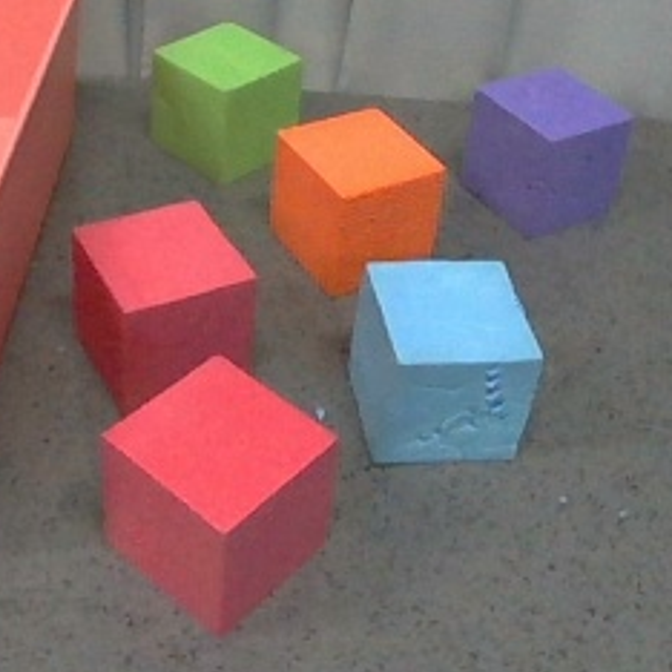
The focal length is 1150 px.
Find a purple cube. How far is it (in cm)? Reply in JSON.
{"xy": [549, 139], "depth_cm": 56.8}
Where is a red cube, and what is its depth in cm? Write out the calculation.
Pixel: (216, 466)
Edges: (143, 408), (299, 565)
Size in the image = sqrt((299 - 143)**2 + (565 - 408)**2) = 221 px
Real size ~ 8.0 cm
Distance from the camera = focal length * real size / size in the image = 1150 * 8.0 / 221 = 41.6 cm
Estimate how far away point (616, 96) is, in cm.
71.4
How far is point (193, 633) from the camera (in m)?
0.393
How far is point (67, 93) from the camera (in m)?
0.605
